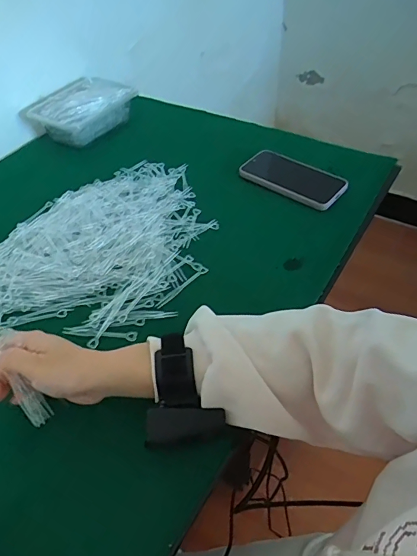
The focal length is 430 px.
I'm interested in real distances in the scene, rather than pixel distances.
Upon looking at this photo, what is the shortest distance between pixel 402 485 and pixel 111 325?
0.328 metres

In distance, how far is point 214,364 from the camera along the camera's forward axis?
380 millimetres

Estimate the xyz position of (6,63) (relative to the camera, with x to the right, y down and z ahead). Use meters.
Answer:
(-0.349, -0.370, 0.747)

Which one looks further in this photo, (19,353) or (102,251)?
(102,251)

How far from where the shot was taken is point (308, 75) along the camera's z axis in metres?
1.509

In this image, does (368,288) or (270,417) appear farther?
(368,288)

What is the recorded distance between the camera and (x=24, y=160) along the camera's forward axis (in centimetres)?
82.3

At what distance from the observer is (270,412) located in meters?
0.393

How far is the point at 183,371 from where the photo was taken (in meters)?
0.391

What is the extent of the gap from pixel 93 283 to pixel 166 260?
0.314 ft

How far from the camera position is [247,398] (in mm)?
389

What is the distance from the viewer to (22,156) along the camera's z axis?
818 mm

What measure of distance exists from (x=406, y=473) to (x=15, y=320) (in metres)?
0.435

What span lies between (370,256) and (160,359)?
1.444 metres

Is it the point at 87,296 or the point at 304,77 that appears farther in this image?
the point at 304,77

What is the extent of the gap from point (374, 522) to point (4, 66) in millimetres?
847

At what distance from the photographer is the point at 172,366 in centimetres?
39.1

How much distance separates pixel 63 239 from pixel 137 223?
0.101 m

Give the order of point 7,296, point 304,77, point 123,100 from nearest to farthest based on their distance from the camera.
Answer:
point 7,296 < point 123,100 < point 304,77

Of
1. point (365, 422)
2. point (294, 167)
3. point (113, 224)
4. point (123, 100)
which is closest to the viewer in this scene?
point (365, 422)

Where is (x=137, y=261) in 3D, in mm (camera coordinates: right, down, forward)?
(-92, -22, 559)

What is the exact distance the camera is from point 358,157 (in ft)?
2.300

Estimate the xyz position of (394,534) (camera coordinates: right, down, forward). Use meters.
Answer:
(0.126, 0.173, 0.293)
